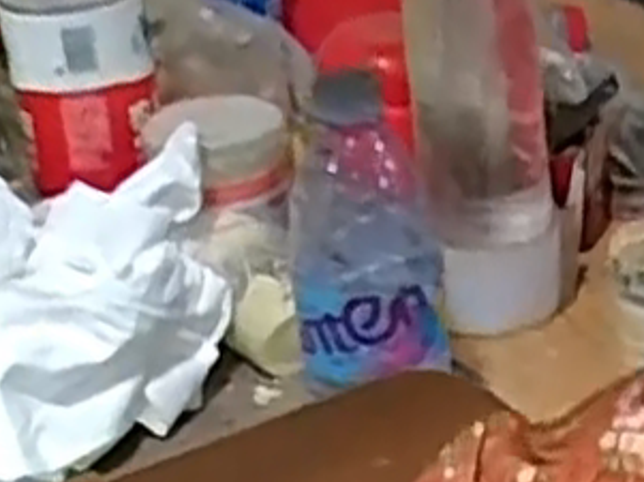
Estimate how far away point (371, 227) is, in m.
0.628
